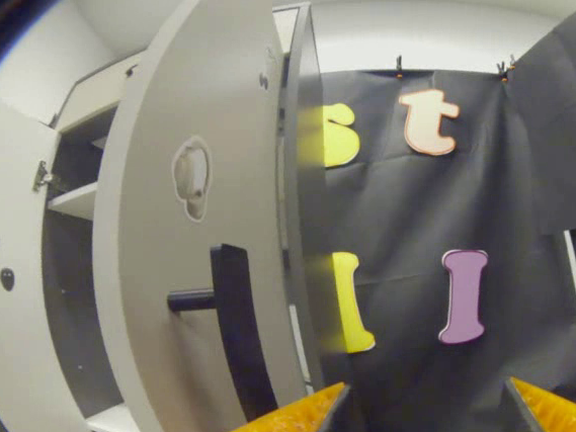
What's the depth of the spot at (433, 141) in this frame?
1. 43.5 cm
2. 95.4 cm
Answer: 2.
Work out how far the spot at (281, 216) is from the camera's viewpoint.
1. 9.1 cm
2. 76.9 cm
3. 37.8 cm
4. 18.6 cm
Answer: 3.
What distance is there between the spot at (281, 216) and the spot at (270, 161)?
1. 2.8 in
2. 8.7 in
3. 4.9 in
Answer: 1.
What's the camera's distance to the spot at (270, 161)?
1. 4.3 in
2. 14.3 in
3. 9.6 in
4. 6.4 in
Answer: 2.
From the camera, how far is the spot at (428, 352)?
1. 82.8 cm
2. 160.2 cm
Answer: 1.
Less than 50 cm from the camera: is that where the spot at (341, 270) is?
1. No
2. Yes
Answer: 1.
